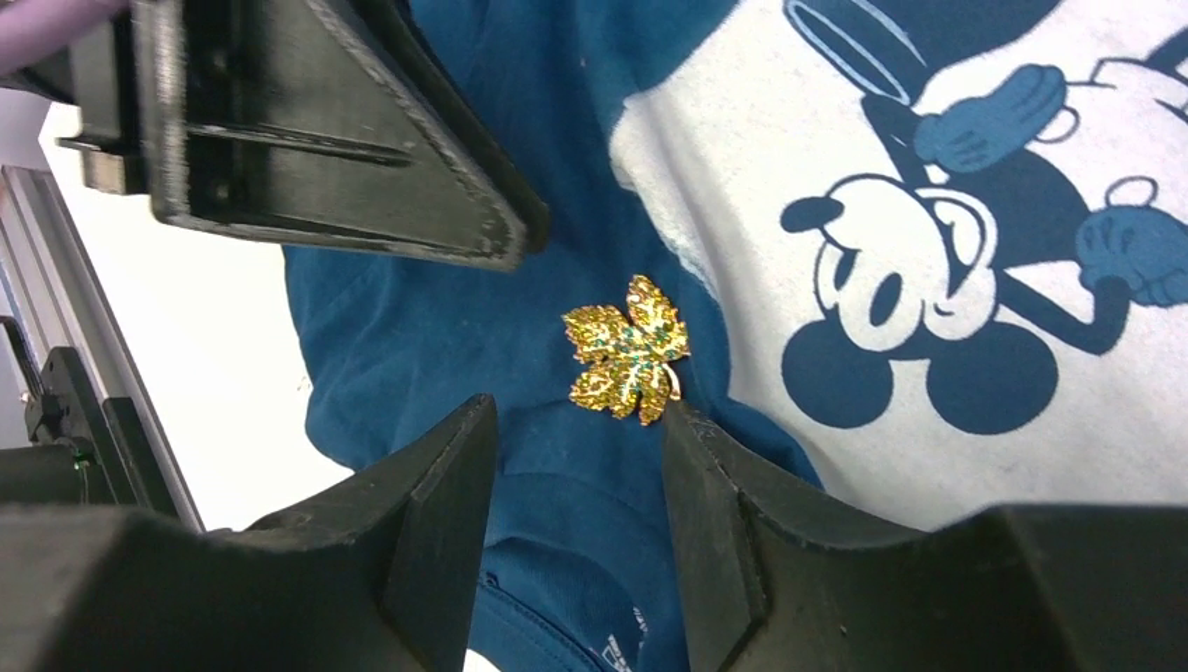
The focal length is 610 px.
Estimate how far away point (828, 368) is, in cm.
15.8
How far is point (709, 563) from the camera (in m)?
0.091
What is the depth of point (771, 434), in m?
0.162
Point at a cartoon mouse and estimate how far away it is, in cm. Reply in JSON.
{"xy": [926, 241], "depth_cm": 14.8}
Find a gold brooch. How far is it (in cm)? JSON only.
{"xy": [629, 350], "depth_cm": 18.2}
